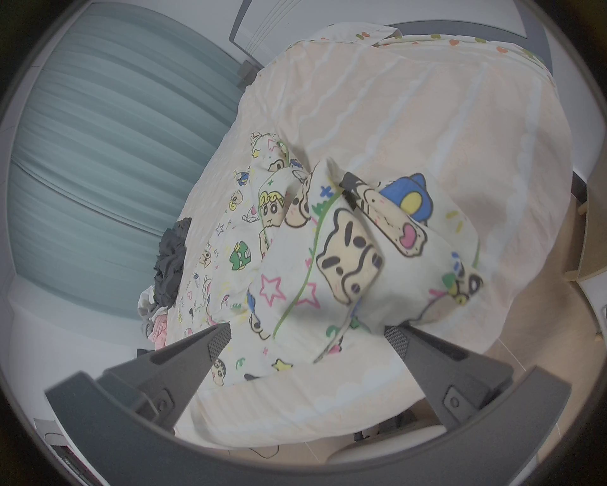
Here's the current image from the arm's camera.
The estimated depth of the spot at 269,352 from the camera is 5.5 in.
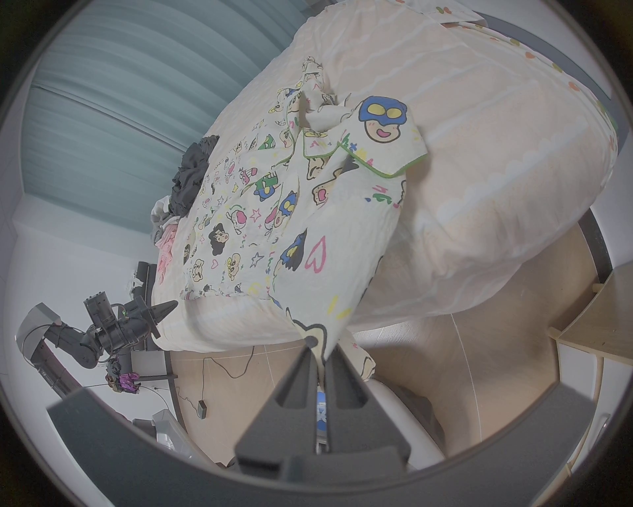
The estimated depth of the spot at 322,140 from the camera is 6.5 in.
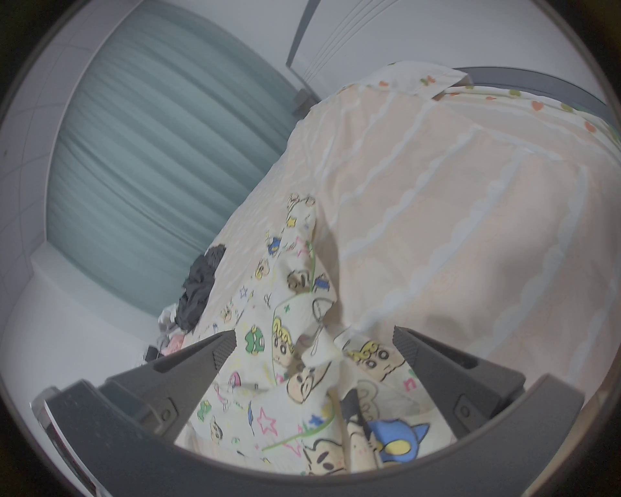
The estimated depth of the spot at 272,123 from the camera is 49.2 in.
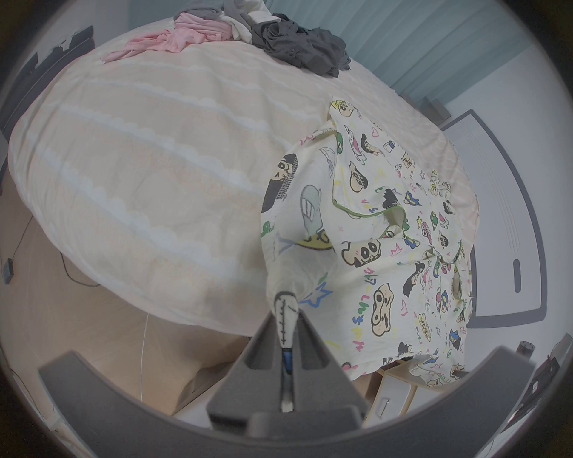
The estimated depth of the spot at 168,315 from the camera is 5.1 in.
